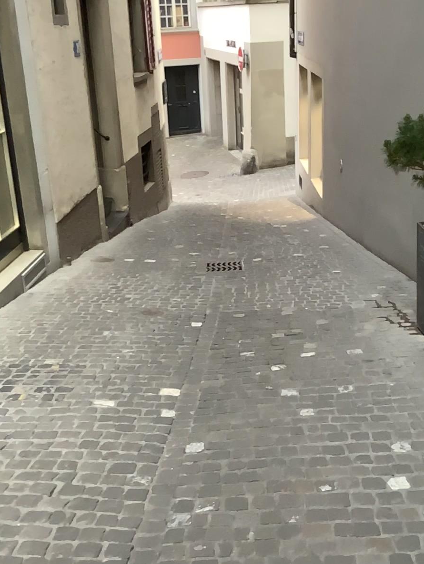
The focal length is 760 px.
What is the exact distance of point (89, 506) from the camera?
3008 millimetres

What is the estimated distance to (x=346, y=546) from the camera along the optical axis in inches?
103

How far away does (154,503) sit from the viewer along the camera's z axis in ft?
9.93

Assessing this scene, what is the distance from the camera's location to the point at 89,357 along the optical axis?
189 inches

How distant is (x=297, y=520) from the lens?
2.82 metres

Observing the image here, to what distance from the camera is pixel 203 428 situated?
12.2ft

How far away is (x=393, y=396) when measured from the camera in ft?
12.9

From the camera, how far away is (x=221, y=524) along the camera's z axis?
2.84 m

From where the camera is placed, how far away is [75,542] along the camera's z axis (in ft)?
9.06

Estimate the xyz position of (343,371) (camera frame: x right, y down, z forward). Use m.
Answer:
(0.76, 0.52, 4.38)
